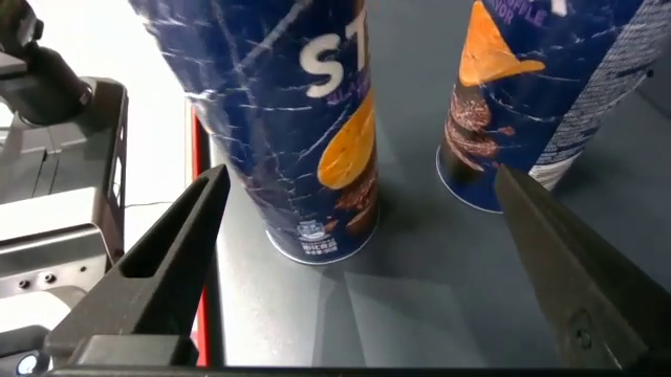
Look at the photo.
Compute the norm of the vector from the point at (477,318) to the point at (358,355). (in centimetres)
about 6.4 centimeters
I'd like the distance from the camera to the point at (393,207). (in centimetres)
about 21.0 centimeters
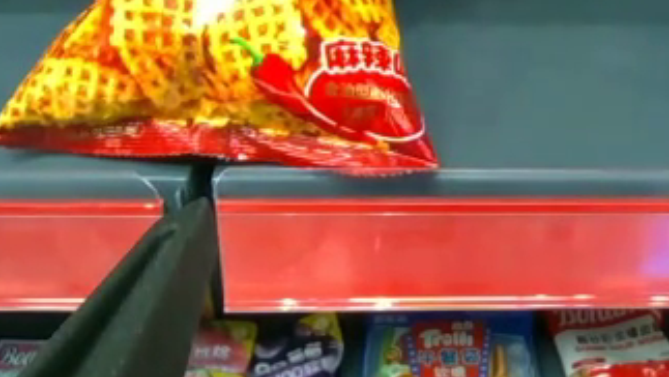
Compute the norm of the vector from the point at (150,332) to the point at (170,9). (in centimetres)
about 15.1 centimeters
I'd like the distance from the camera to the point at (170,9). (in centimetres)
about 22.6 centimeters
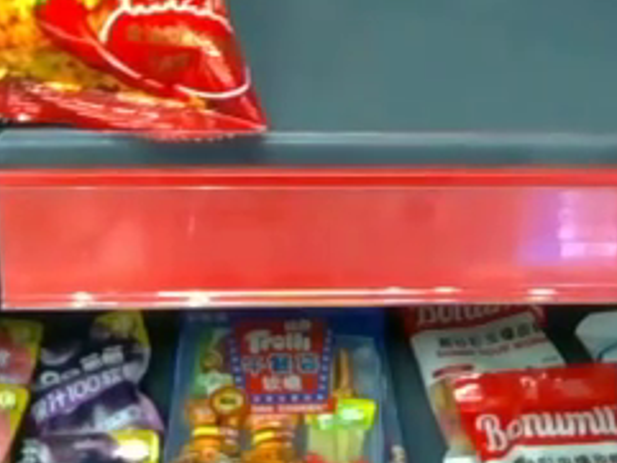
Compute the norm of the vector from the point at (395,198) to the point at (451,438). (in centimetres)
about 40.2 centimeters
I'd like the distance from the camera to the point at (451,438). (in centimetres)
about 60.3 centimeters
